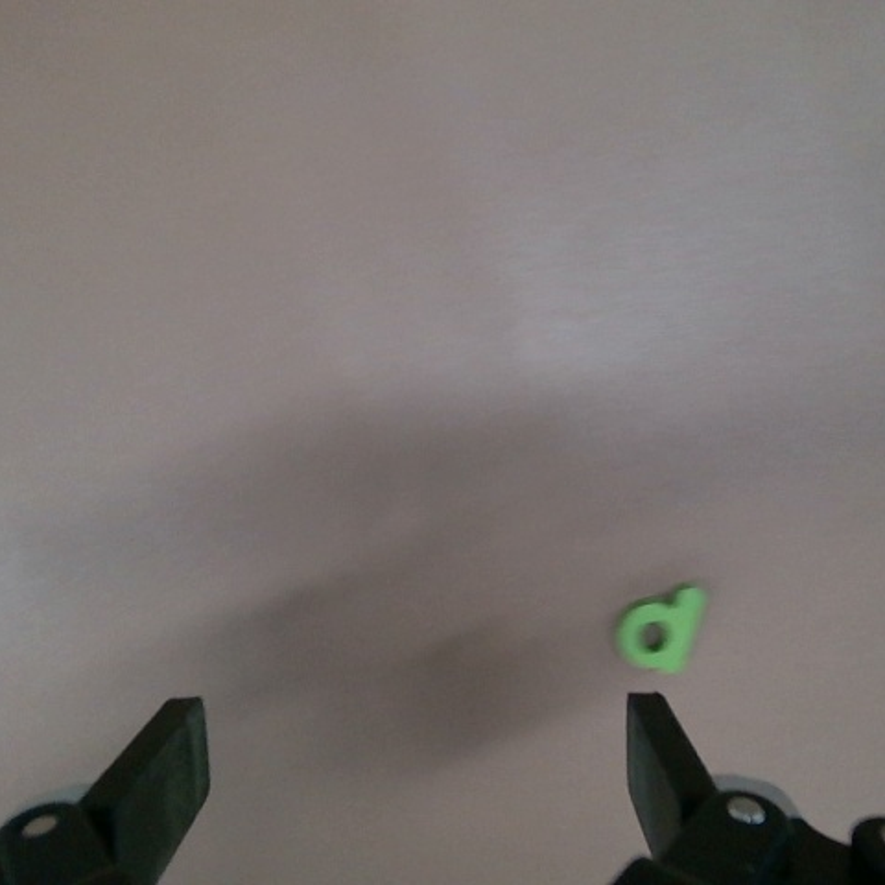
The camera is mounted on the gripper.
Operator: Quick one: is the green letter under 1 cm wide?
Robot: No.
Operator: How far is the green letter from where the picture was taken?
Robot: Approximately 25.8 cm.
